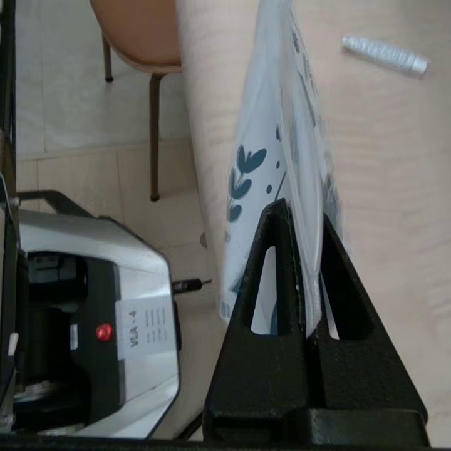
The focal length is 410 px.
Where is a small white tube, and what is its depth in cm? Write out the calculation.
Pixel: (379, 52)
Opposite edges: (342, 41), (426, 67)
Size in pixels = sqrt((426 - 342)^2 + (67 - 41)^2) = 88 px
Actual size ≈ 7.3 cm
Depth = focal length * actual size / size in pixels = 410 * 7.3 / 88 = 34.0 cm
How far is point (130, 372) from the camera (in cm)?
70.2
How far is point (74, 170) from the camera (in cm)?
110.9
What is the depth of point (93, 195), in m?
1.09
